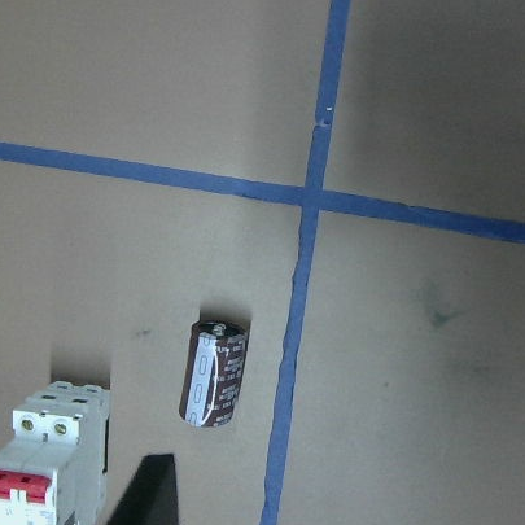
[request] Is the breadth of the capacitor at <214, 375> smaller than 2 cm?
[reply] No.
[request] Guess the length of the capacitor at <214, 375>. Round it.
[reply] 6 cm.
